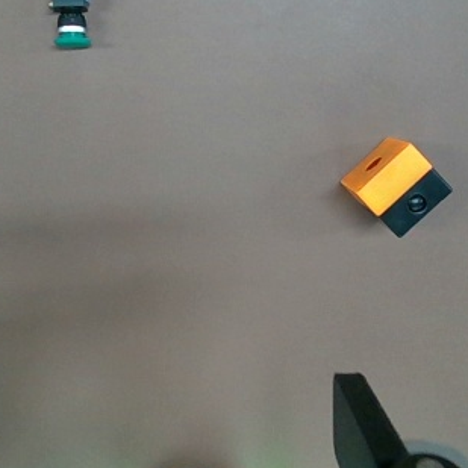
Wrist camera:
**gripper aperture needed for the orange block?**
2.9 inches

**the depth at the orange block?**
22.4 inches

